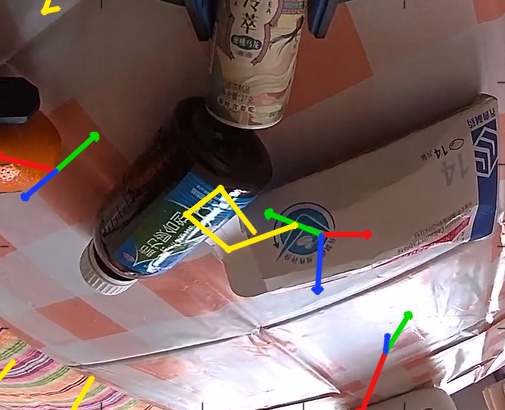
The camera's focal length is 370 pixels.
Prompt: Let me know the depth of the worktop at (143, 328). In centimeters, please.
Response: 26.5

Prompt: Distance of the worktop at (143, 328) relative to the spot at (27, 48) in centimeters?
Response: 21.7

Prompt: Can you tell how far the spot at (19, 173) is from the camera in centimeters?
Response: 10.8

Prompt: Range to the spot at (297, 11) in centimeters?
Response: 9.4

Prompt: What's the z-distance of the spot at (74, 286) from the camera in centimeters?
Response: 22.3

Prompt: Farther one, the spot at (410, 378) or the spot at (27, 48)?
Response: spot at (410, 378)

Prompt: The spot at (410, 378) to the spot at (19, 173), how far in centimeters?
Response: 54.1

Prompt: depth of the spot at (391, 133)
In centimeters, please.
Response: 15.9

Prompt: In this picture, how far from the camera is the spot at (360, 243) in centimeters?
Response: 14.2

